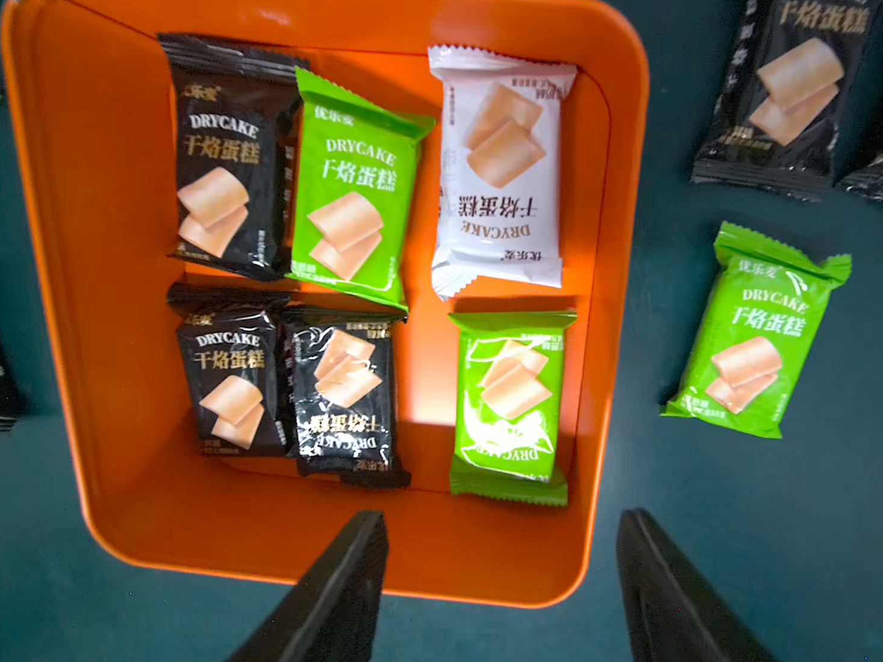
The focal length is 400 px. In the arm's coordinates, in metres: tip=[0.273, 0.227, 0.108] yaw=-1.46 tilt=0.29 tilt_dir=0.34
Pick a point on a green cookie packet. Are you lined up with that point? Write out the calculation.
Green cookie packet: pixel (509, 375)
Where the gripper would land: (511, 402)
Error right in the picture ≈ -0.001 m
Error up in the picture ≈ 0.011 m
Picture right, in the arm's axes = (cos(yaw), sin(yaw)) = (cos(-1.46), sin(-1.46)) = (0.111, -0.994)
Picture up, in the arm's axes = (-sin(yaw), cos(yaw)) = (0.994, 0.111)
Move = error right * picture right + error up * picture up = -0.001 * (0.111, -0.994) + 0.011 * (0.994, 0.111) = (0.011, 0.002) m
Goal = tip + move = (0.273, 0.227) + (0.011, 0.002) = (0.284, 0.229) m
Length of the move = sqrt(0.011^2 + 0.002^2) = 0.011 m
Lined up (within 0.02 m)? 0.011 < 0.02, so yes
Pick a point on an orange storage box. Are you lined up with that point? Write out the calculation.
Orange storage box: pixel (183, 510)
Where the gripper would land: (511, 402)
Error right in the picture ≈ -0.141 m
Error up in the picture ≈ -0.045 m
Picture right, in the arm's axes = (cos(yaw), sin(yaw)) = (cos(-1.46), sin(-1.46)) = (0.111, -0.994)
Picture up, in the arm's axes = (-sin(yaw), cos(yaw)) = (0.994, 0.111)
Move = error right * picture right + error up * picture up = -0.141 * (0.111, -0.994) + (-0.045) * (0.994, 0.111) = (-0.060, 0.135) m
Goal = tip + move = (0.273, 0.227) + (-0.060, 0.135) = (0.213, 0.362) m
Length of the move = sqrt((-0.060)^2 + 0.135^2) = 0.148 m
Lined up (within 0.02 m)? 0.148 >= 0.02, so no
